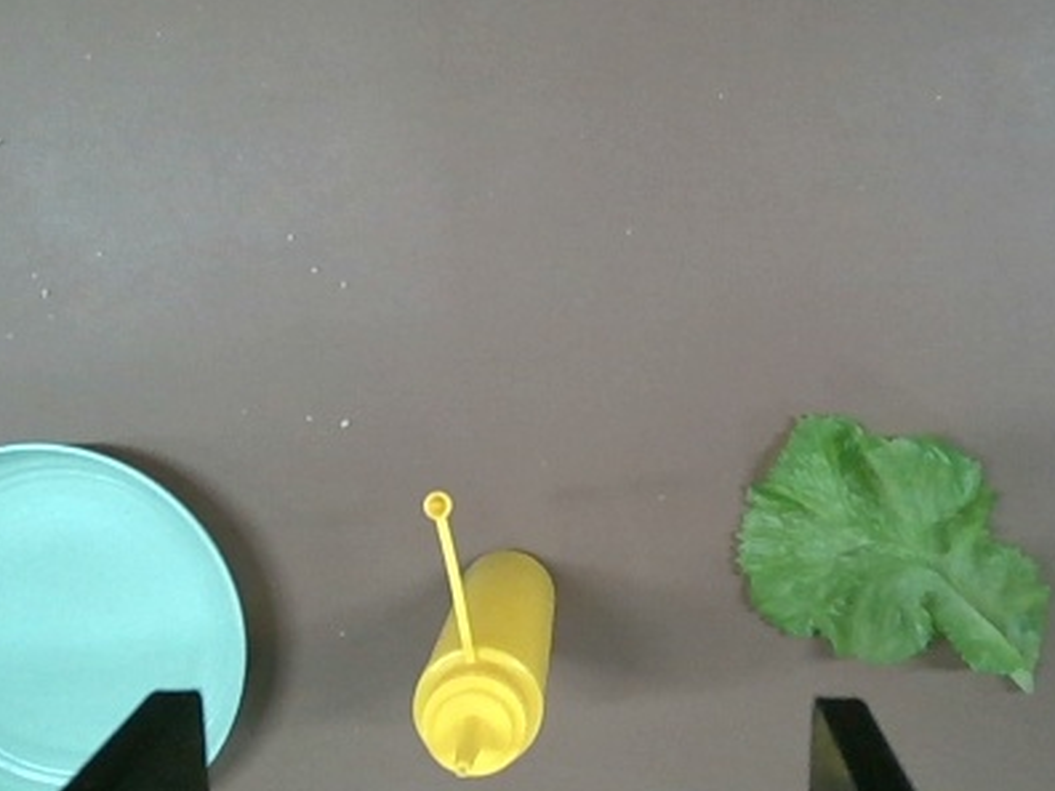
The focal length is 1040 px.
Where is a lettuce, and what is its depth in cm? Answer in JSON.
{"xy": [875, 555], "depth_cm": 49.6}
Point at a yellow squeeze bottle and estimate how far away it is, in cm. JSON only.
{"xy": [483, 680], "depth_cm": 36.6}
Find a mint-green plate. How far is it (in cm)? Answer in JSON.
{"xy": [38, 587], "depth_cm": 52.0}
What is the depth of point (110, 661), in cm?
52.1
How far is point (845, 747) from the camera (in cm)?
13.1
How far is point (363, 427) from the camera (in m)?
0.512
